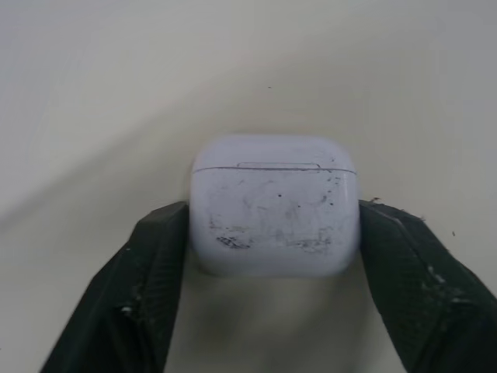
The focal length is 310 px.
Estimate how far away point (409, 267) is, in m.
0.067
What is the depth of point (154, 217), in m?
0.081
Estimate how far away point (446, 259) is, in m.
0.064
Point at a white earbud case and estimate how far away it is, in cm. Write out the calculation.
Position in the image: (275, 210)
Opposite edges: (189, 205), (358, 205)
Size in the image = 358 - 189 = 169 px
True size ≈ 4.8 cm
Distance = focal length × true size / size in the image = 310 × 4.8 / 169 = 8.8 cm
